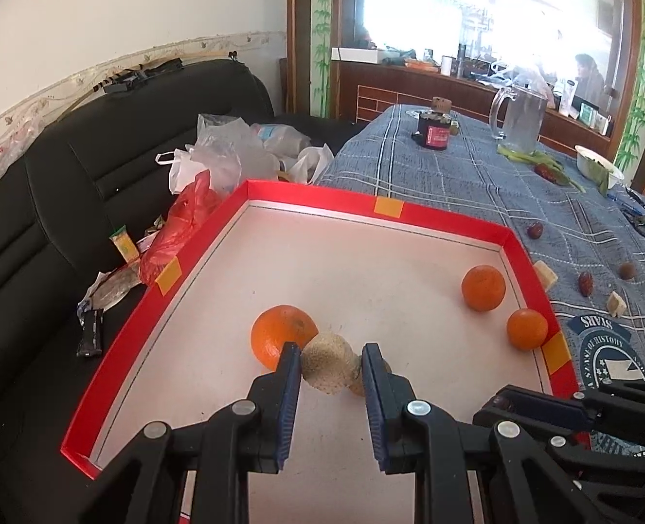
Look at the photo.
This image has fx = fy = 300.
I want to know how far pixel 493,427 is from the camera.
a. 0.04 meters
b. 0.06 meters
b
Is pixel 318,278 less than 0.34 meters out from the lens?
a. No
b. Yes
b
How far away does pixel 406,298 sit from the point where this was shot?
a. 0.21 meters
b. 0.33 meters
a
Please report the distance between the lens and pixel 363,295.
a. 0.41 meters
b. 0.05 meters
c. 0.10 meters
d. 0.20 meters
d
